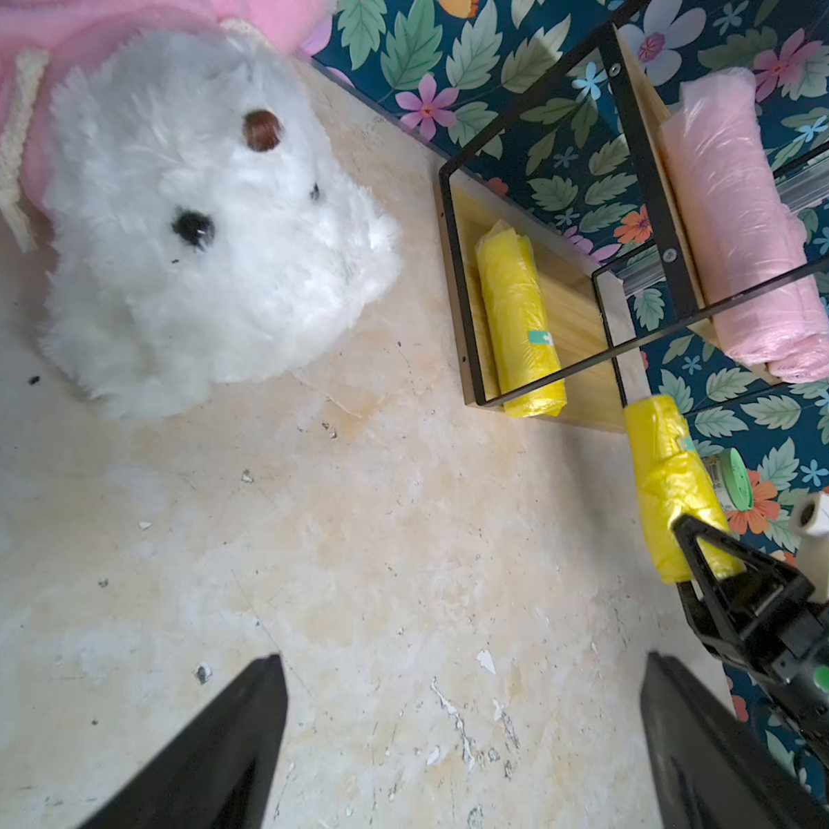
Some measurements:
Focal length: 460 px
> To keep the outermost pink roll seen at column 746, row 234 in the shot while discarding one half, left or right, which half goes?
left
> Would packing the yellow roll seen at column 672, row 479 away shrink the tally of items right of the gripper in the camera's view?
yes
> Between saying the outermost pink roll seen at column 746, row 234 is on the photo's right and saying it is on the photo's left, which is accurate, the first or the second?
the first
